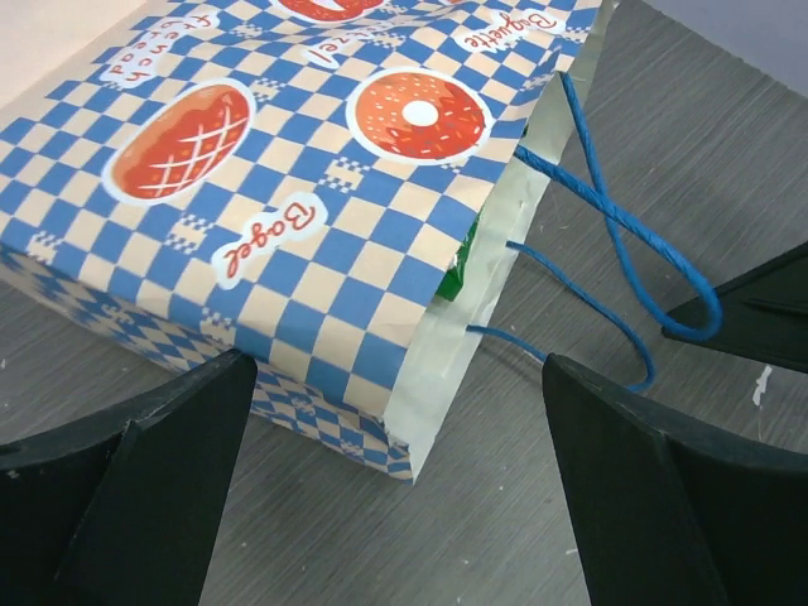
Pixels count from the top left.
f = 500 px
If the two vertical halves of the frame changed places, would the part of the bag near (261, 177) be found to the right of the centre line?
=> yes
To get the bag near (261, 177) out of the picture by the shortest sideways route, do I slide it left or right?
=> left
